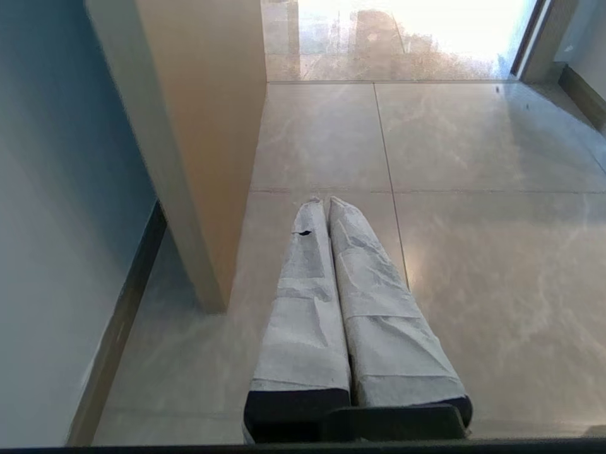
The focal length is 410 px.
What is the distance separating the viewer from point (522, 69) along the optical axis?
1507mm

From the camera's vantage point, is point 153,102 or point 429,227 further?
point 429,227

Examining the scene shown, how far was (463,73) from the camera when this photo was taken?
1589 mm

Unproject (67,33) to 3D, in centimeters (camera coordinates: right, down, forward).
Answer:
(-37.1, -30.4, 63.9)

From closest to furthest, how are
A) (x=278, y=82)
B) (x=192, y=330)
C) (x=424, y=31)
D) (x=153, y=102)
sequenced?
(x=153, y=102)
(x=192, y=330)
(x=278, y=82)
(x=424, y=31)

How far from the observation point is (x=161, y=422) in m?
0.713

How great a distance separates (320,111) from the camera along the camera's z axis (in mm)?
1416

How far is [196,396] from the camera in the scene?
0.747 m

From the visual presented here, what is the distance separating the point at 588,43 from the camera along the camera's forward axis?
4.522 ft

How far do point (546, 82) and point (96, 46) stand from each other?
1.490 m

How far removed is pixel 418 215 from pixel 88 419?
840 millimetres

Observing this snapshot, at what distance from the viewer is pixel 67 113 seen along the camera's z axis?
0.644 meters

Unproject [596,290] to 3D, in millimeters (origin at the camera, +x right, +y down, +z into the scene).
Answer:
(632, 137, 903)

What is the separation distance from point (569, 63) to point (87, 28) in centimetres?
152.2

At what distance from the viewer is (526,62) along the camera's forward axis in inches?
58.38

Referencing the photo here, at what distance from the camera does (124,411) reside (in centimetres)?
72.6

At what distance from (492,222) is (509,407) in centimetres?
46.7

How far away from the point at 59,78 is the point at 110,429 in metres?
0.591

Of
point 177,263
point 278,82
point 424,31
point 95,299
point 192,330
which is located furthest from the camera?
point 424,31

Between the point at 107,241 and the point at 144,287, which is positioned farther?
the point at 144,287

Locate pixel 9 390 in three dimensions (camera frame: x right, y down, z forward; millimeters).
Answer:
(-381, 213, 518)

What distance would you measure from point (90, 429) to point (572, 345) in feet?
2.973

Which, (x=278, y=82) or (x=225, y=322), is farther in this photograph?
(x=278, y=82)
